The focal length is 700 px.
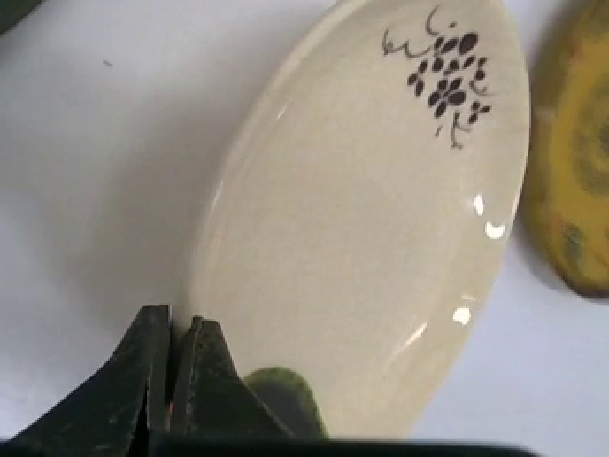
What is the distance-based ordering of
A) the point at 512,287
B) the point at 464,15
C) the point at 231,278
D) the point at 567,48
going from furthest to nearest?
1. the point at 512,287
2. the point at 567,48
3. the point at 464,15
4. the point at 231,278

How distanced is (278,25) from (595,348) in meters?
0.252

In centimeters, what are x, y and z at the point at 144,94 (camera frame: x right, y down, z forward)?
(-4.6, -3.8, 19.4)

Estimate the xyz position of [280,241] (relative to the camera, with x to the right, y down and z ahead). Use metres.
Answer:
(-0.007, 0.004, 0.184)

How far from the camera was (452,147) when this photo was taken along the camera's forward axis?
0.222m

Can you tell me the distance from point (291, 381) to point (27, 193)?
8.9 centimetres

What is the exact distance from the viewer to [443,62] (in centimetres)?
20.2

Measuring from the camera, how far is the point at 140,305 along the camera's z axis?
0.676ft

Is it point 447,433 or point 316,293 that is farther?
point 447,433

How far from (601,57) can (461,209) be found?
0.426 feet

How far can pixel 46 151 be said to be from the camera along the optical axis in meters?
0.180

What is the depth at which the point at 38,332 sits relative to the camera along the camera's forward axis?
0.615ft

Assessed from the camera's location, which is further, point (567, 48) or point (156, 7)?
point (567, 48)

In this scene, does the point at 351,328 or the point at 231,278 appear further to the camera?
the point at 351,328

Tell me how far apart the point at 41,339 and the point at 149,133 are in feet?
0.218

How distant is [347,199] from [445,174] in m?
0.041

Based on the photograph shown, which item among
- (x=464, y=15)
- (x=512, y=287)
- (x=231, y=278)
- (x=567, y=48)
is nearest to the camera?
(x=231, y=278)

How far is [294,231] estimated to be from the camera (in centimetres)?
18.7

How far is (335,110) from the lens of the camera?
0.187 metres

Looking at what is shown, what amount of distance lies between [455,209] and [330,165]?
0.060m

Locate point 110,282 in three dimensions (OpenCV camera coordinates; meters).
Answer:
(-0.057, 0.016, 0.199)

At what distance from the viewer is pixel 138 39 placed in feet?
0.623

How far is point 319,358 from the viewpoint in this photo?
0.204 metres
